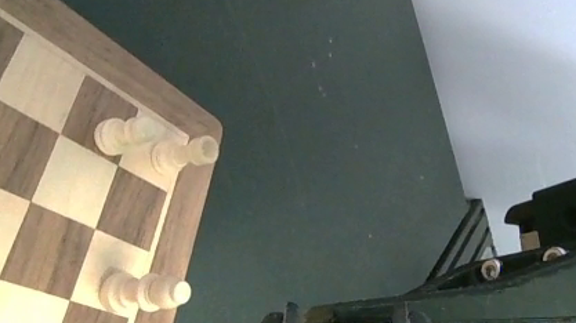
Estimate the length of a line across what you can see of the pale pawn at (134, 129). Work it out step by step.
Physical size ≈ 3.0 cm
Edges: (95, 143), (158, 122)
Apparent size = √((158 - 95)² + (143 - 122)²) = 66 px
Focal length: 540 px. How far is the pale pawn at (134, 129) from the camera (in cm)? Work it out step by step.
Distance = focal length × physical size / apparent size = 540 × 3.0 / 66 = 24.5 cm
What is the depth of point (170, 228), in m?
0.264
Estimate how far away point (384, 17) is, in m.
0.578
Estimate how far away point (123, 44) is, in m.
0.286
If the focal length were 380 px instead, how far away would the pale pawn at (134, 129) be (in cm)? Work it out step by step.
Distance = focal length × physical size / apparent size = 380 × 3.0 / 66 = 17.3 cm
